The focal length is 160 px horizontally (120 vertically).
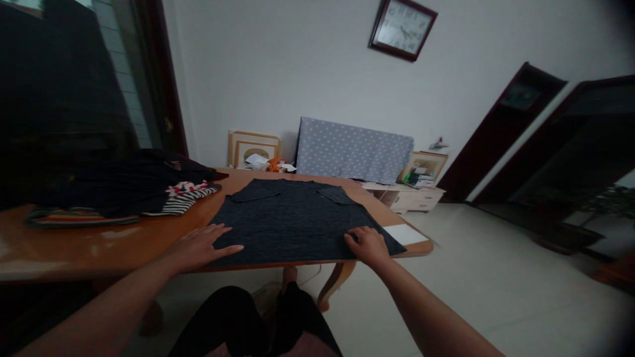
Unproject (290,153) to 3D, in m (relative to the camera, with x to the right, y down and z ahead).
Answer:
(-0.293, -0.405, 1.612)

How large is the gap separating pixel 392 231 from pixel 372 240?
20.9 centimetres

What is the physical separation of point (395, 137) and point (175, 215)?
1.930 metres

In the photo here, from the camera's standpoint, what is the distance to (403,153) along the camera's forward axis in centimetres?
188.7

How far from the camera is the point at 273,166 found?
155.1cm

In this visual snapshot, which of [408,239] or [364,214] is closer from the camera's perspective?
[408,239]

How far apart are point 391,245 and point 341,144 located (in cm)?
135.2

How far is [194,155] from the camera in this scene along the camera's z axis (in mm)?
1568

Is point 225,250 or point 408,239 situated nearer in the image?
point 225,250

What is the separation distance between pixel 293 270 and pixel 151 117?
1756 mm

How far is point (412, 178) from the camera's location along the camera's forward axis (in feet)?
7.276

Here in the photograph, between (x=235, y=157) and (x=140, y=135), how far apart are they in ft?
2.233

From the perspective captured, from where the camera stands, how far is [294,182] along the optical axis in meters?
0.883

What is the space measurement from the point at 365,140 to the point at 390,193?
3.152ft

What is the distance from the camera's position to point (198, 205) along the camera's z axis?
54.4cm

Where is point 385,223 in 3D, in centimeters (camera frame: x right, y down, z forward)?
(25.5, 20.7, 60.5)

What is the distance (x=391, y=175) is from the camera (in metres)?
2.041

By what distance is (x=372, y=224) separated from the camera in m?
0.589

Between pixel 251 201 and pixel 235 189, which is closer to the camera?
pixel 251 201

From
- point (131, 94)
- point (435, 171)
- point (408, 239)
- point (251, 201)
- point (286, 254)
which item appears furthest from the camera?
point (435, 171)

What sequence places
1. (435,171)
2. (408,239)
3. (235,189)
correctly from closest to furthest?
(408,239) → (235,189) → (435,171)

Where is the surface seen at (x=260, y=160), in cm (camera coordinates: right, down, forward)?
(-60.3, -31.3, 163.1)

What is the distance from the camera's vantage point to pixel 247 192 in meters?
0.679
